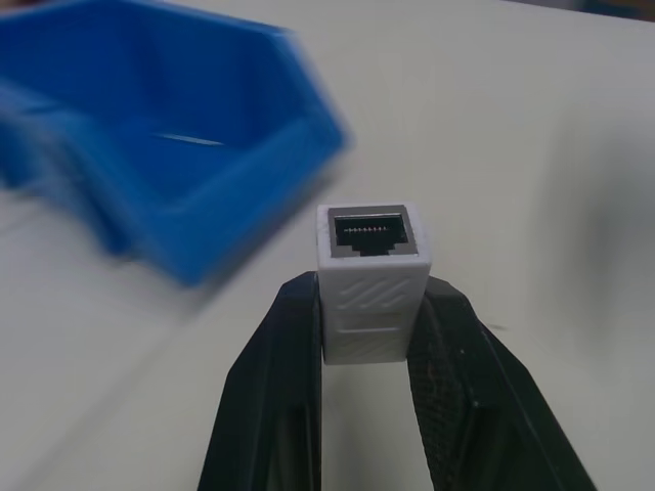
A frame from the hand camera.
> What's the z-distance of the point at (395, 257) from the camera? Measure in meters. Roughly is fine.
Roughly 0.07 m.
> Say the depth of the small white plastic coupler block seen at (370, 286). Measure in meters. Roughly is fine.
0.08 m, roughly.
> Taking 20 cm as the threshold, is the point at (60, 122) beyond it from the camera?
No
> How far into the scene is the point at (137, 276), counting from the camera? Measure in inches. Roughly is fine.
About 7 in.
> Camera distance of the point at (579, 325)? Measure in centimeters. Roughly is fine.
17 cm, roughly.
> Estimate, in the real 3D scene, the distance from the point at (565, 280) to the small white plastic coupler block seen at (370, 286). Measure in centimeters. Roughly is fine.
Around 15 cm, point to point.
